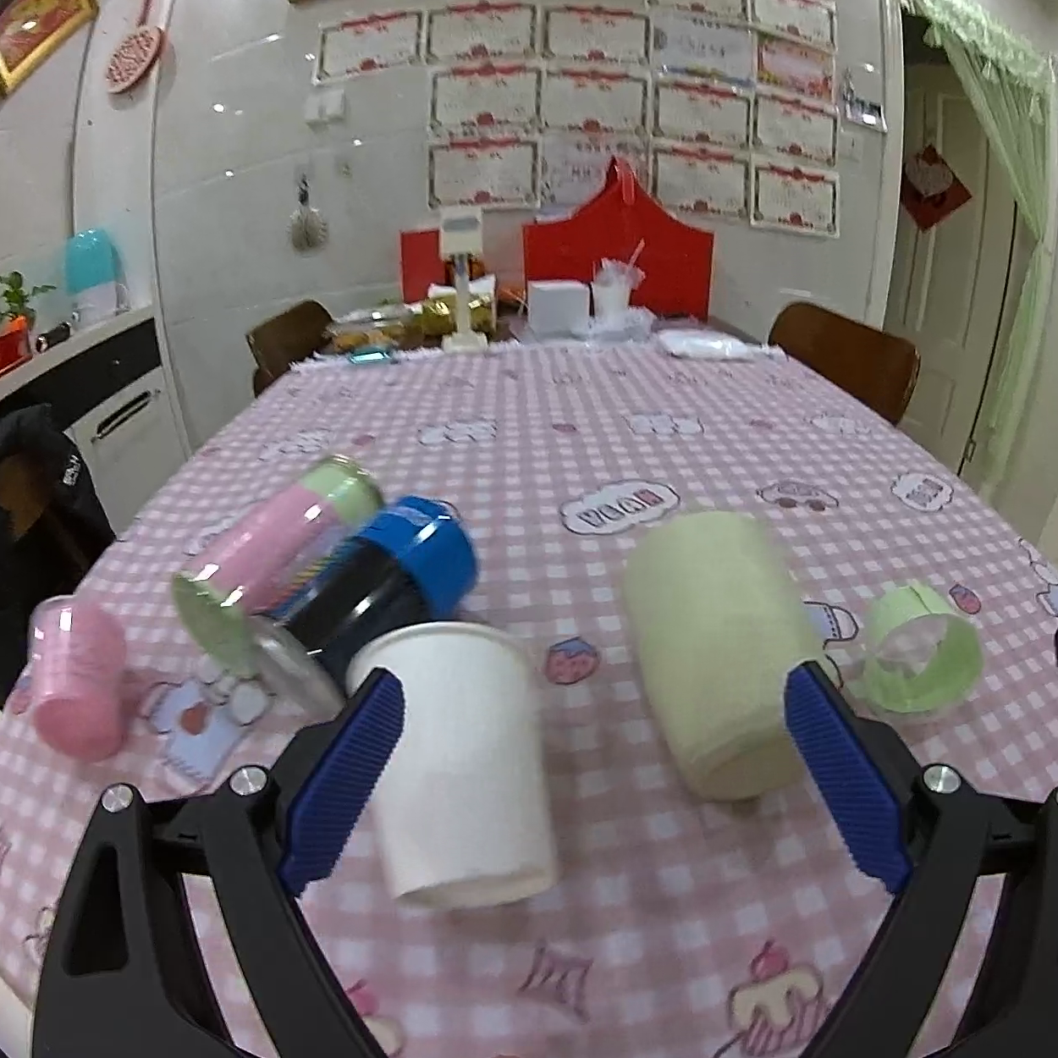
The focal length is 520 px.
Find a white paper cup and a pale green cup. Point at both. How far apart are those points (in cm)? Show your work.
White paper cup: at (461, 768), depth ≈ 14.5 cm
Pale green cup: at (715, 649), depth ≈ 17.9 cm
Gap in the image plane ≈ 8.9 cm
Depth gap = 17.9 − 14.5 = 3.4 cm
Total distance = √(gap in the image plane² + depth gap²) = √(8.9² + 3.4²) = 9.5 cm
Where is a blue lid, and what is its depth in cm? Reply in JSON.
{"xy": [435, 551], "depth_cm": 24.1}
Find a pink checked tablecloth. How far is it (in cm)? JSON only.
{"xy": [588, 438], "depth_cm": 49.3}
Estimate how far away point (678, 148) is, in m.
1.05
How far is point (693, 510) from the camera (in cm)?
38.6
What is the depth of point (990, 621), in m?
0.28
